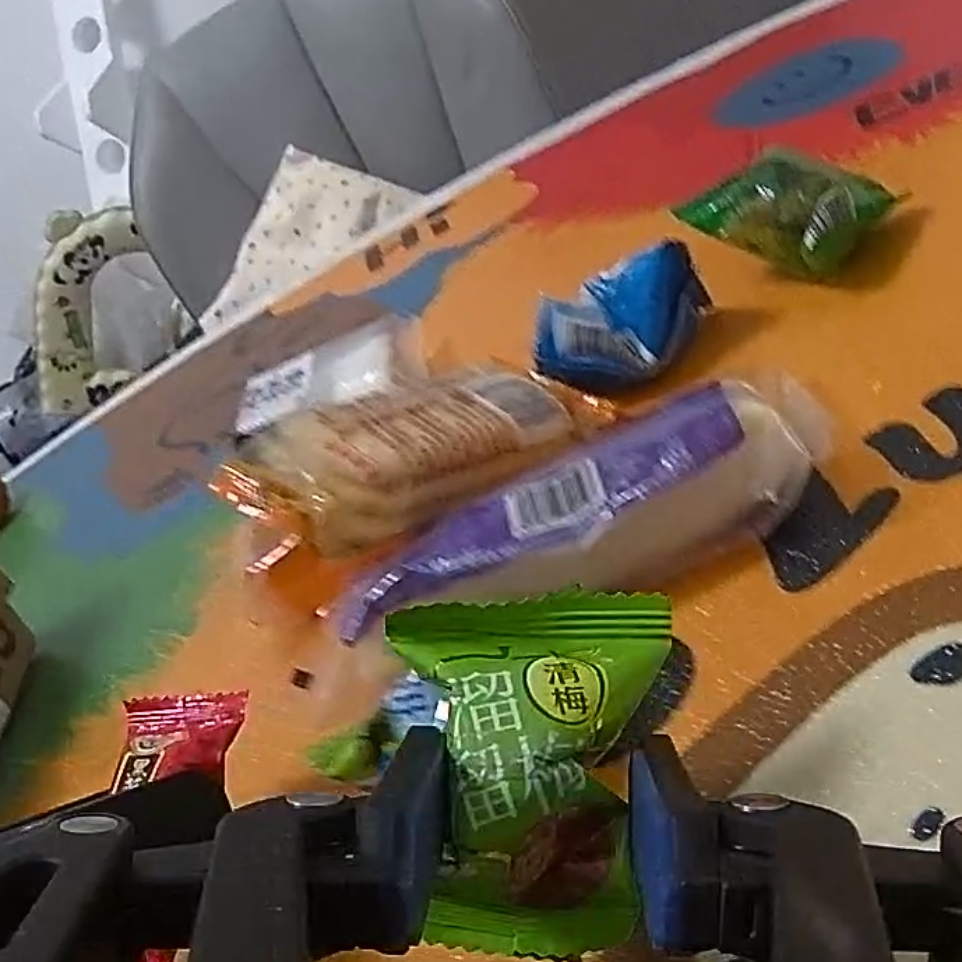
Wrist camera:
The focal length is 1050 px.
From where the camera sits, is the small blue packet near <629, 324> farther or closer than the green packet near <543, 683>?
farther

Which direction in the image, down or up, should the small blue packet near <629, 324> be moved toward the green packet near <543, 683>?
down

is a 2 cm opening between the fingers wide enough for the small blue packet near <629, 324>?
no

